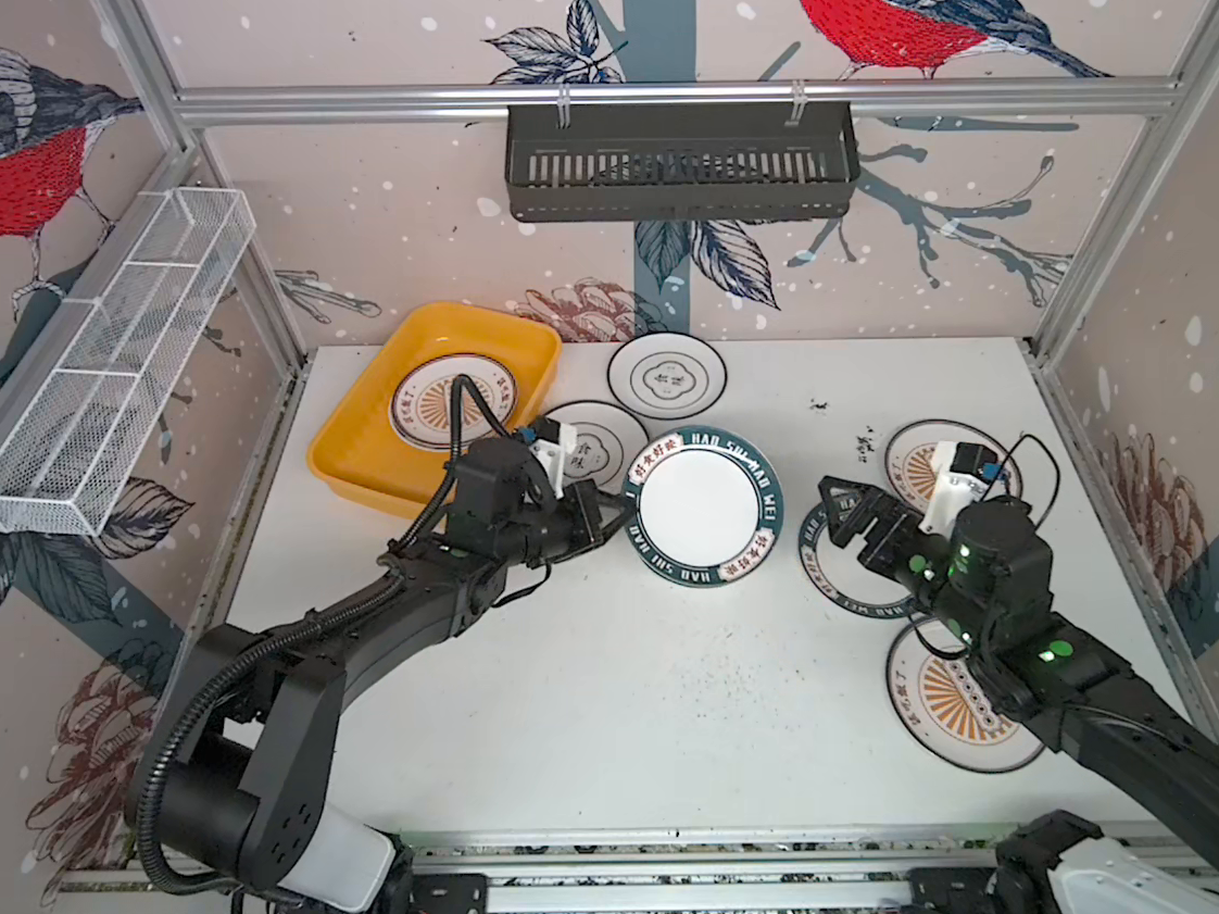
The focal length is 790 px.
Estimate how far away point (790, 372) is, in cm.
119.3
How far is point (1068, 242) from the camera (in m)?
1.121
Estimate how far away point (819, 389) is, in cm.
117.3
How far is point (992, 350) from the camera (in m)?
1.219
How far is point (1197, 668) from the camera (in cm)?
94.6
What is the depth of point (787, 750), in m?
0.846
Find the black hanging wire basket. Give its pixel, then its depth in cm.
(797, 161), 95.0 cm
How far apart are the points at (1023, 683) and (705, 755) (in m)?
0.373
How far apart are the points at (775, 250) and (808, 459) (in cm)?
30.6
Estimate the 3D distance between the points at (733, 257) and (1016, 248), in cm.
40.6
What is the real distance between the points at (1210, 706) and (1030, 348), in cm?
56.0
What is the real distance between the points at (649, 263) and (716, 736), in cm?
65.5
